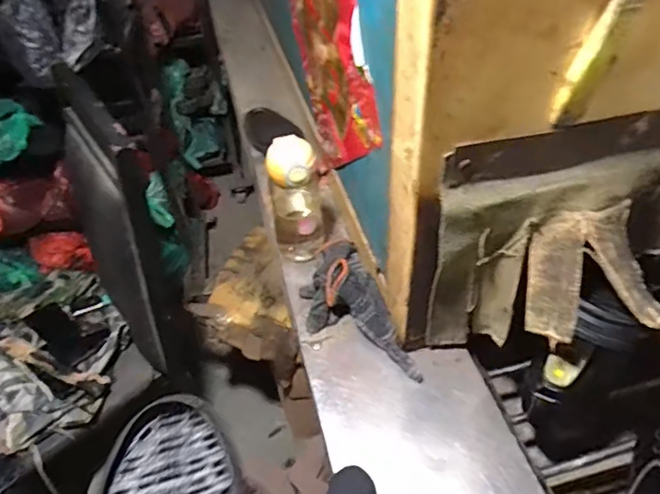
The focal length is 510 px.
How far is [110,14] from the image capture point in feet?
3.65

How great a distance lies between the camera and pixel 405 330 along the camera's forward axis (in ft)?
2.08

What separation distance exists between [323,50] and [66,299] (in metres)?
0.73

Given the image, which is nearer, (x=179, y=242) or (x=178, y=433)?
(x=178, y=433)

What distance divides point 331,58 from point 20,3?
77.3 centimetres

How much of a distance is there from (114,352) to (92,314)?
0.11 metres

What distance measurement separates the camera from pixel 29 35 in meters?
1.11

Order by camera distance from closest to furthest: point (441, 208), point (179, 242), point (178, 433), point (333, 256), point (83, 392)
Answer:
point (178, 433) < point (441, 208) < point (333, 256) < point (83, 392) < point (179, 242)

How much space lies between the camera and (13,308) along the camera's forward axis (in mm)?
1002

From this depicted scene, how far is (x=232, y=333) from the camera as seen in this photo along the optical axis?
108.0cm

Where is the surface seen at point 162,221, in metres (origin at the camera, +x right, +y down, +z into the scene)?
(-0.416, -0.063, 1.269)

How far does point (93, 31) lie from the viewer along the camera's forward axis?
112.4cm

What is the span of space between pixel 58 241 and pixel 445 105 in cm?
125.5

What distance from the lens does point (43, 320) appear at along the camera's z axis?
0.99m

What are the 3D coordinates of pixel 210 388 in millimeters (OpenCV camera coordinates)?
(-324, 386, 1389)

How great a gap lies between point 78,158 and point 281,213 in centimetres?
40.6

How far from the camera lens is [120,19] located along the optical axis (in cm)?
114.4

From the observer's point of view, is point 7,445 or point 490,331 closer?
point 490,331

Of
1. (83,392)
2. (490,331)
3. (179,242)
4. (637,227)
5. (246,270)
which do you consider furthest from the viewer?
(179,242)

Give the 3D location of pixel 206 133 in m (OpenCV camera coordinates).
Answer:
(-0.436, -0.400, 1.809)

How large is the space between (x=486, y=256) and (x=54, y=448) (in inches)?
30.86

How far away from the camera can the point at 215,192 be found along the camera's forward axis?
1.97 metres

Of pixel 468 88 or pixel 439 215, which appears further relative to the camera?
pixel 439 215
